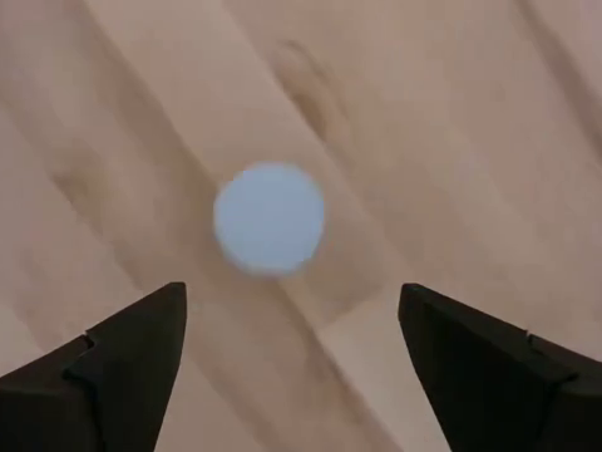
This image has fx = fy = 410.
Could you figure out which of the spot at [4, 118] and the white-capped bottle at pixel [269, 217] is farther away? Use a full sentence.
Depth comparison of the spot at [4, 118] and the white-capped bottle at pixel [269, 217]: the farther is the spot at [4, 118].
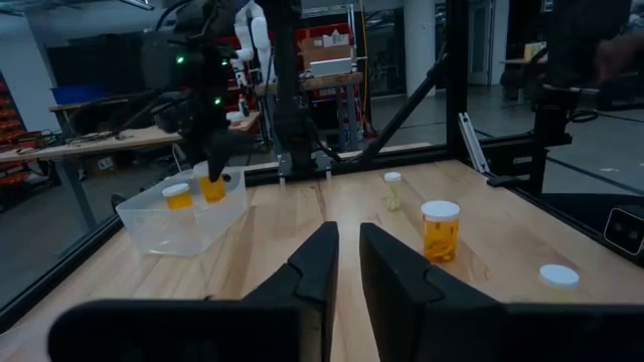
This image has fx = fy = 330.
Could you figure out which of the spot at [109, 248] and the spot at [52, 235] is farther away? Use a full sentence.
Depth comparison of the spot at [109, 248] and the spot at [52, 235]: the farther is the spot at [52, 235].
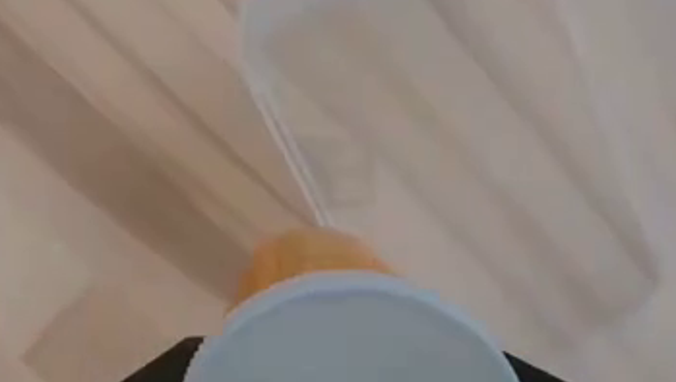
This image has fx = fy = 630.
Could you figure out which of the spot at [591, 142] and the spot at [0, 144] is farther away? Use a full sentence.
Depth comparison of the spot at [591, 142] and the spot at [0, 144]: the farther is the spot at [591, 142].
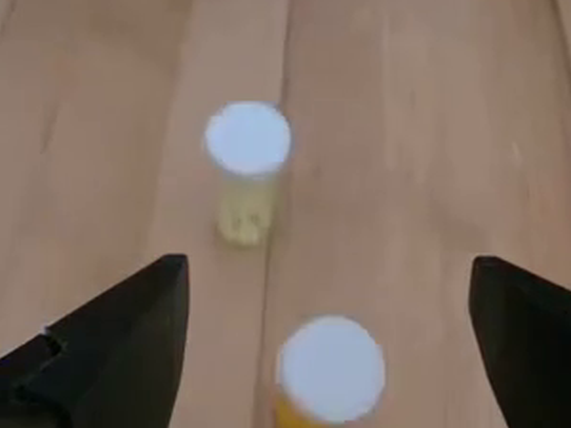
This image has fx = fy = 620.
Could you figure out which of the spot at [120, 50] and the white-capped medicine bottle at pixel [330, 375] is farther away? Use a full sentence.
Depth comparison of the spot at [120, 50] and the white-capped medicine bottle at pixel [330, 375]: the farther is the spot at [120, 50].
